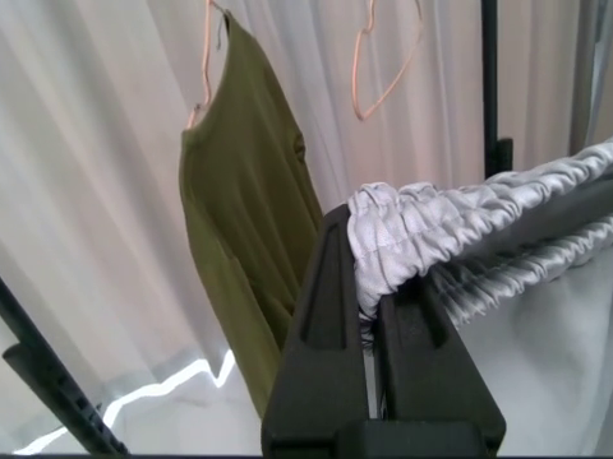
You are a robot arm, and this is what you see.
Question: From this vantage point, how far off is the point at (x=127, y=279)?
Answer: Roughly 118.7 centimeters.

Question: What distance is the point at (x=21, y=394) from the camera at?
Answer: Roughly 116.5 centimeters.

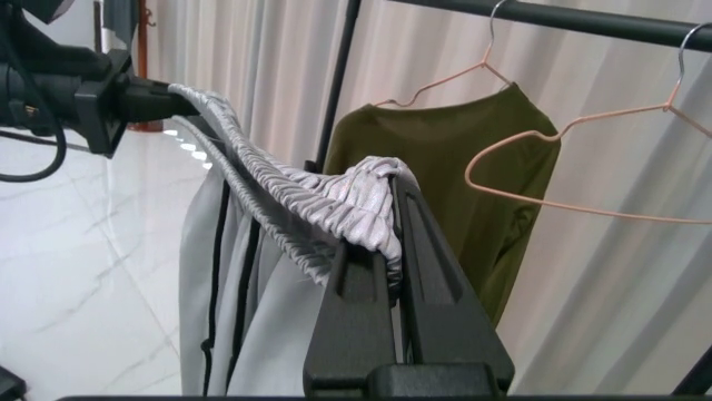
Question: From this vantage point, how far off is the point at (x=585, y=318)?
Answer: Roughly 107.4 centimeters.

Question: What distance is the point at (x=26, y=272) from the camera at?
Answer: Roughly 132.5 centimeters.

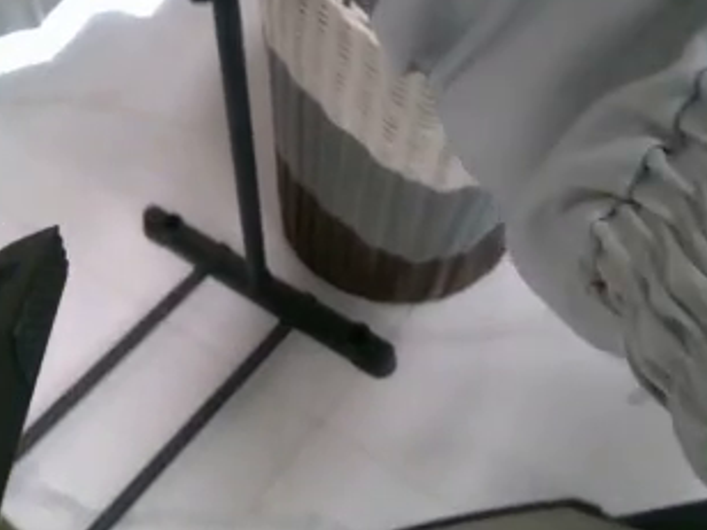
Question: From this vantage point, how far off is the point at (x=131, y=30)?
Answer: Roughly 132.4 centimeters.

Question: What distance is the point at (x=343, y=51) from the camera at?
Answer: Roughly 63.8 centimeters.

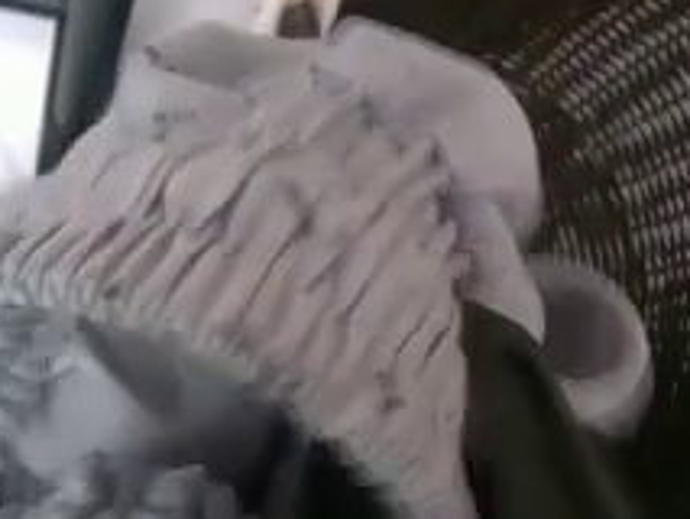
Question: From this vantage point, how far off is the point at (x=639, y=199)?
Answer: Roughly 65.2 centimeters.

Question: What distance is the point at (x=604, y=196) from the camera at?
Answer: Roughly 66.5 centimeters.

